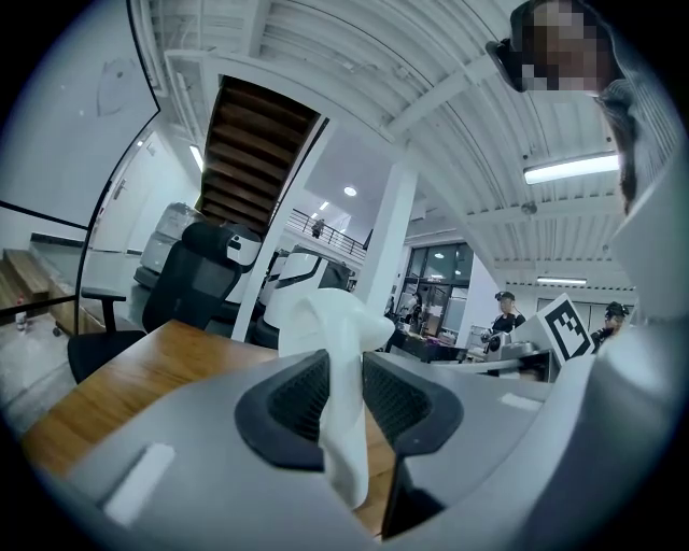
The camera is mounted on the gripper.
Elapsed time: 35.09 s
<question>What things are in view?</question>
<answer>A gripper holding a white object, a wooden table, a black office chair, a staircase, a whiteboard, ceiling lights and several people.</answer>
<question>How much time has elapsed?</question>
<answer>35.09 s</answer>
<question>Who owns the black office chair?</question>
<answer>Can't tell from the photo</answer>
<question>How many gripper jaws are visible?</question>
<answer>Two jaws</answer>
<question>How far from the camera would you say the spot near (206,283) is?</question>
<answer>0.64m.</answer>
